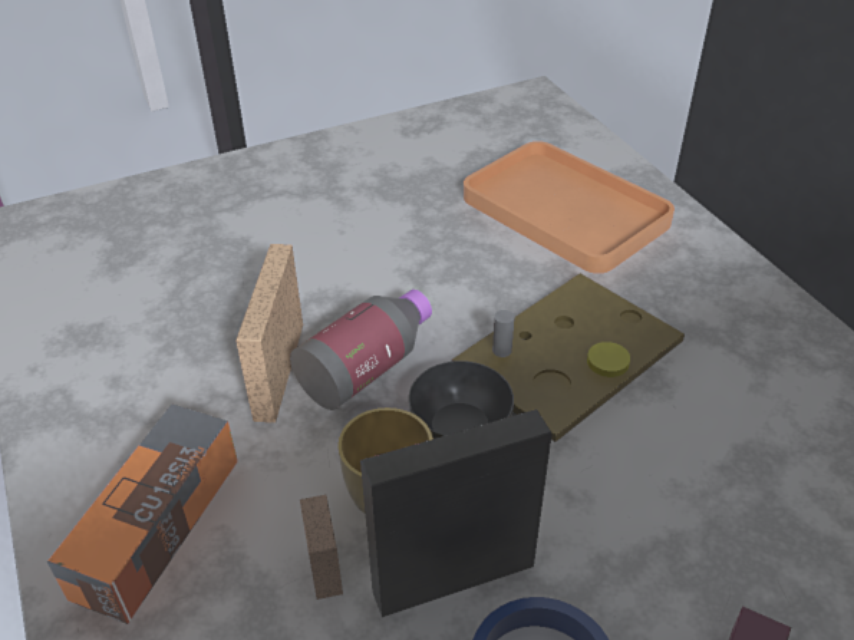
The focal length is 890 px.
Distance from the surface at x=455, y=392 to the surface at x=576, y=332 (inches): 5
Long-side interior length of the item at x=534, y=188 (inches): 7
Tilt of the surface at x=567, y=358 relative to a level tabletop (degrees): 0
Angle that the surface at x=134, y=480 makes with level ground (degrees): 0
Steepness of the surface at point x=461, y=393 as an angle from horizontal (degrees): 45
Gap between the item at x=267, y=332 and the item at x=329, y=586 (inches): 5
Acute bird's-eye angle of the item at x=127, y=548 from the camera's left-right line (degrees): 69
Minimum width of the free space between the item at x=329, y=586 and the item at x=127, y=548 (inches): 3
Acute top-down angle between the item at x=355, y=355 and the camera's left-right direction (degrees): 48
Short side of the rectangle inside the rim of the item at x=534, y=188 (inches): 5
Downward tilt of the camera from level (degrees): 42
